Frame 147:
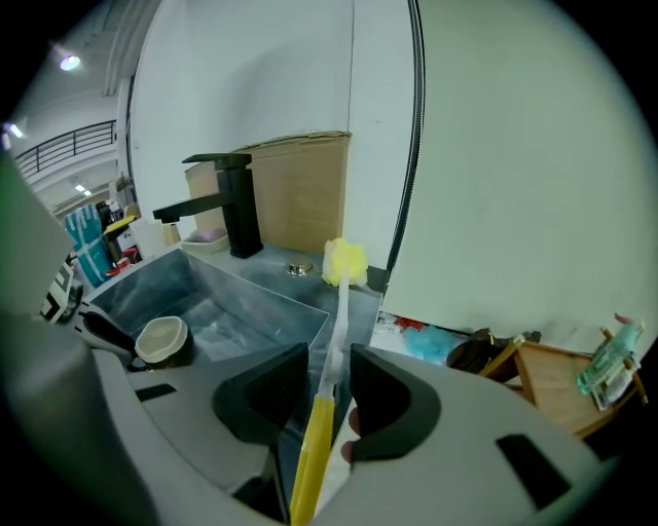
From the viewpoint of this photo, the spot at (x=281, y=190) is 27.2 cm away.
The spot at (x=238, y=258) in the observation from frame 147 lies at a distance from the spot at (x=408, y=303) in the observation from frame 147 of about 55.3 cm.
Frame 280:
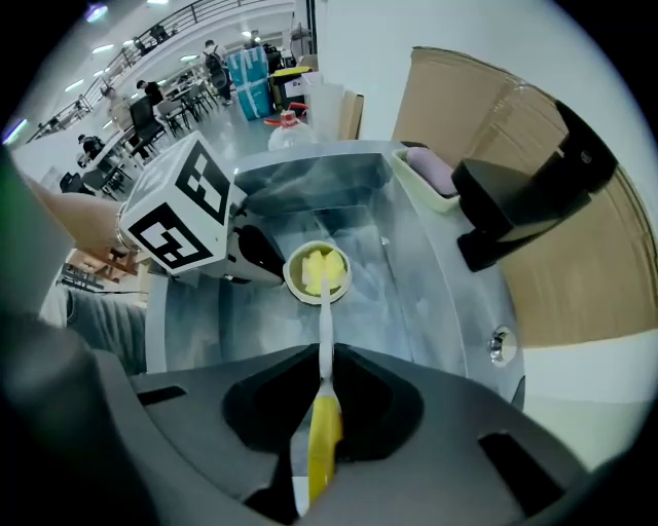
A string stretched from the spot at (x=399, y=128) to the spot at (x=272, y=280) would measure 53.3 cm.
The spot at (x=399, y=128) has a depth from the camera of 34.7 cm.
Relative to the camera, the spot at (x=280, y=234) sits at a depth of 31.6 cm.
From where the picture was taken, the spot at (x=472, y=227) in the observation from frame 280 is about 17.3 cm away.
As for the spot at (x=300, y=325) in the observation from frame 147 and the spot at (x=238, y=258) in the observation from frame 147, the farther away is the spot at (x=238, y=258) in the observation from frame 147.
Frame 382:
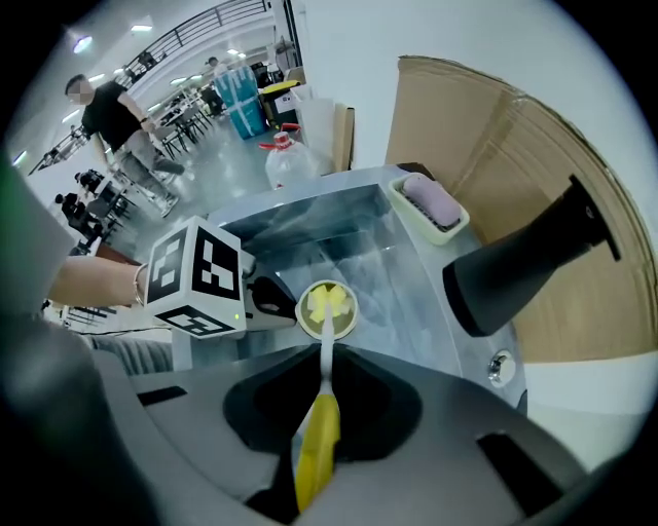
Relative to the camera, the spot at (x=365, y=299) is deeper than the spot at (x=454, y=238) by 10.9 cm.
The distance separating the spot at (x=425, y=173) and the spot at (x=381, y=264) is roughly 21.0 cm.
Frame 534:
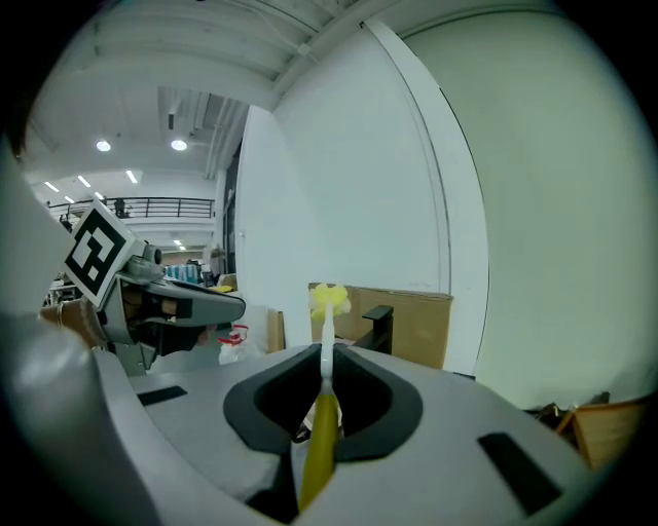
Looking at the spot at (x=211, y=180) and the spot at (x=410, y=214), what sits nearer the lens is the spot at (x=410, y=214).
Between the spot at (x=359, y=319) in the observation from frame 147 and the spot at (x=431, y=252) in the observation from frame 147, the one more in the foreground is the spot at (x=359, y=319) in the observation from frame 147.
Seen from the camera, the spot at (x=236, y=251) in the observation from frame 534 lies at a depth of 204.9 cm.
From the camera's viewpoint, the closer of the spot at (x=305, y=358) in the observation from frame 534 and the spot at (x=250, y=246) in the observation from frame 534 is the spot at (x=305, y=358) in the observation from frame 534.
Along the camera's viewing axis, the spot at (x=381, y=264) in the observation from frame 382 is 32.8 cm out.
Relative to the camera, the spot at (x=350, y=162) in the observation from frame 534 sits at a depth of 59.1 cm.
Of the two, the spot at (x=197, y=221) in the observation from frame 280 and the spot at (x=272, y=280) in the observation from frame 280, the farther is the spot at (x=272, y=280) in the observation from frame 280.
